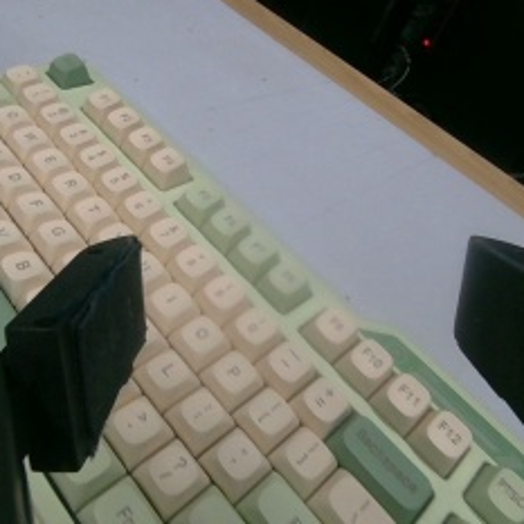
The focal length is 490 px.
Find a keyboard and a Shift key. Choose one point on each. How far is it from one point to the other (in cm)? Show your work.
Keyboard: at (291, 419), depth ≈ 16.9 cm
Shift key: at (367, 450), depth ≈ 16.6 cm
Offset in the image plane ≈ 2.8 cm
Depth offset = 16.9 - 16.6 = 0.3 cm
Straight-line distance = sqrt(offset in the image plane^2 + depth offset^2) = sqrt(2.8^2 + 0.3^2) = 2.8 cm
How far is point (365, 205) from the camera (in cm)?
33.1
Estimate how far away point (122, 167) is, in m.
0.230
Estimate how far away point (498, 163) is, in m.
1.624
